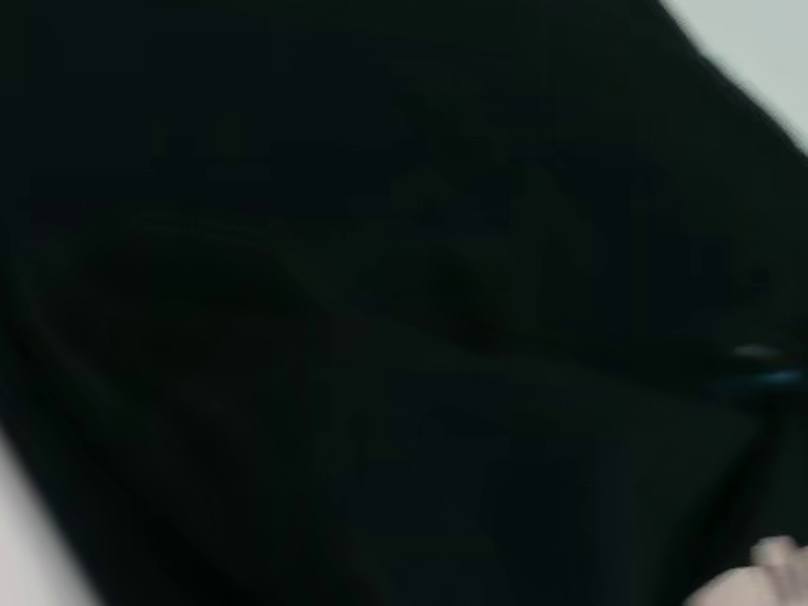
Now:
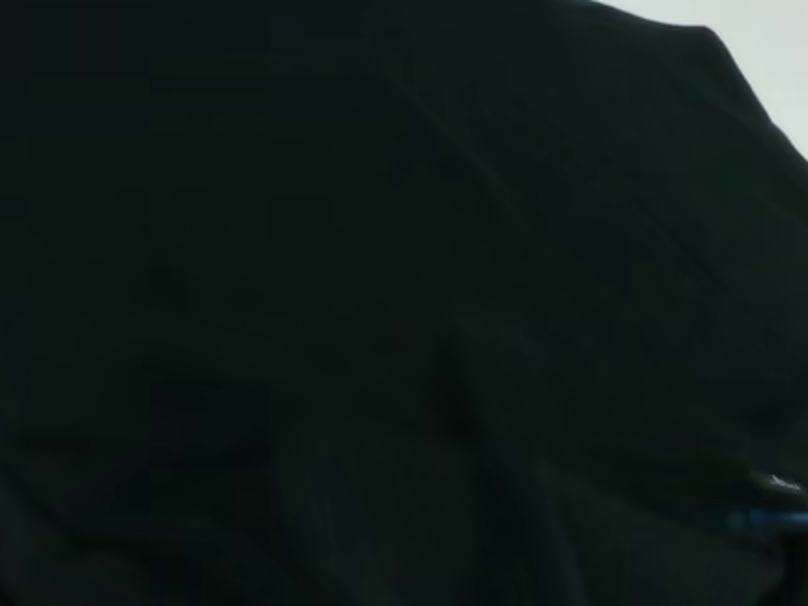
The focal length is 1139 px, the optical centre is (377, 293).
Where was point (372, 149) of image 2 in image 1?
[349, 100]
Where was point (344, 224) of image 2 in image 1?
[333, 165]
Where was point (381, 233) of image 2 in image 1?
[367, 171]
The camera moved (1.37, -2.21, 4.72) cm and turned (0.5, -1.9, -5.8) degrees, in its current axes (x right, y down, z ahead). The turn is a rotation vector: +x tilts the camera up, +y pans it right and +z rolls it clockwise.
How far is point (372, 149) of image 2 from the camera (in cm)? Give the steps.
Same point in image 1: (349, 100)
Lens distortion: small
With the camera's turn undone = (349, 100) rotated by (-0.5, 1.9, 5.8) degrees = (406, 110)
Parallax in y = 110 - 149 = -39 px
Pixels from centre = 110 - 293 = -183 px
Depth = (focal length * move down - pixels from centre * move ahead) / parallax = (1139 * (-2.21) - (-183) * 4.72) / (-39) = (-2517.19 - (-863.76)) / (-39) = -1653.43 / (-39) = 42.4 cm
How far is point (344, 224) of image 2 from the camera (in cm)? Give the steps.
Same point in image 1: (333, 165)
Lens distortion: small
With the camera's turn undone = (333, 165) rotated by (-0.5, 1.9, 5.8) degrees = (383, 173)
Parallax in y = 173 - 224 = -51 px
Pixels from centre = 173 - 293 = -120 px
Depth = (focal length * move down - pixels from centre * move ahead) / parallax = (1139 * (-2.21) - (-120) * 4.72) / (-51) = (-2517.19 - (-566.4)) / (-51) = -1950.79 / (-51) = 38.3 cm
